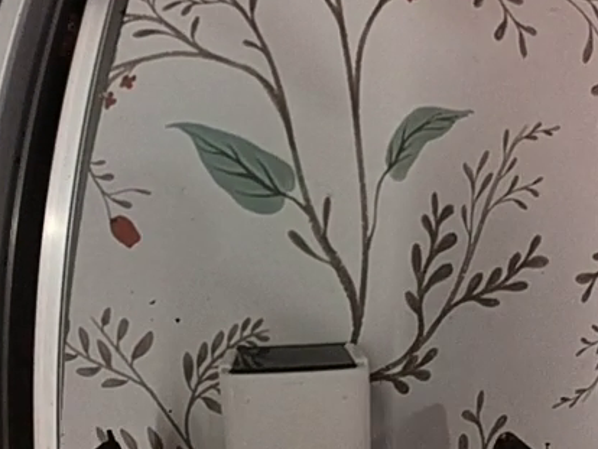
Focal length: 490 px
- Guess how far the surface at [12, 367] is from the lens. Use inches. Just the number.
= 4.4
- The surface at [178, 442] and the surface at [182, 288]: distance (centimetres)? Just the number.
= 3.9
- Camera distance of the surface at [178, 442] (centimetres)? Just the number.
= 11.1
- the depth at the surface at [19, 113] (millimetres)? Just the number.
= 117
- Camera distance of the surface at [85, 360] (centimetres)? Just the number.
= 11.2
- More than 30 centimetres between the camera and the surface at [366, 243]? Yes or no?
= no
